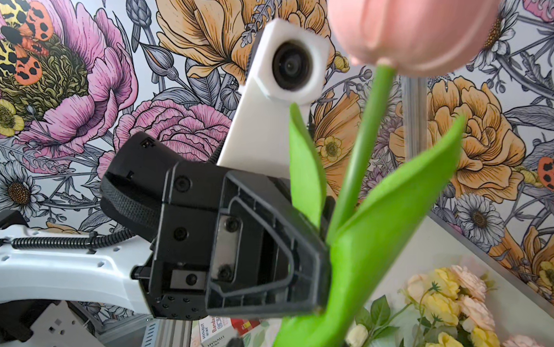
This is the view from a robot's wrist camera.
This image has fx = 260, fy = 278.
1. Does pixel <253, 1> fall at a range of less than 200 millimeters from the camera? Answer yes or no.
no
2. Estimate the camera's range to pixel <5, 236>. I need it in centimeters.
27.2 centimeters
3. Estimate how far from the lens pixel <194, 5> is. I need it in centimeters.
50.6 centimeters
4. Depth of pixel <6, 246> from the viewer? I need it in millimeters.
260 millimeters
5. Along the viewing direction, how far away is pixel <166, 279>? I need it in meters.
0.137 meters
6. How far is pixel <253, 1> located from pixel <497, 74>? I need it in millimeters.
448 millimeters
